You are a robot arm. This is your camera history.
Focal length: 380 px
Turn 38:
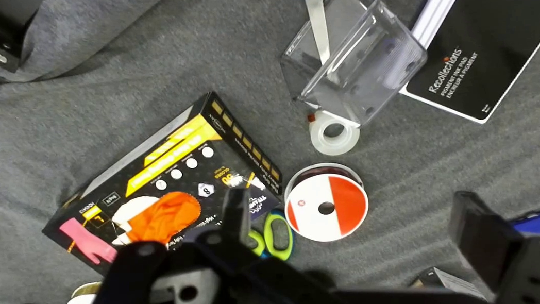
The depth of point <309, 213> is 0.460 m.
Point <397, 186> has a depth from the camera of 0.468 m.
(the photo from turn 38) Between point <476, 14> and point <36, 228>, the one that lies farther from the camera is point <36, 228>.
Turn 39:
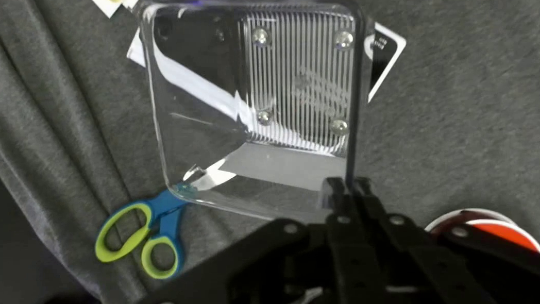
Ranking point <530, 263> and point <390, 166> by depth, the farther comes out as point <390, 166>.
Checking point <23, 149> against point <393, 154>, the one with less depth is point <393, 154>.
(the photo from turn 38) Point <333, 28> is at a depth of 0.384 m.
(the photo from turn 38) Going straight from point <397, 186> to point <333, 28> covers 0.211 m.
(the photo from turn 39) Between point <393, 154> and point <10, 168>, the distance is 0.364 m.
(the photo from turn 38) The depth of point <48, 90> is 0.414 m.
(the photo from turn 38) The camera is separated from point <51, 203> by 0.486 m.
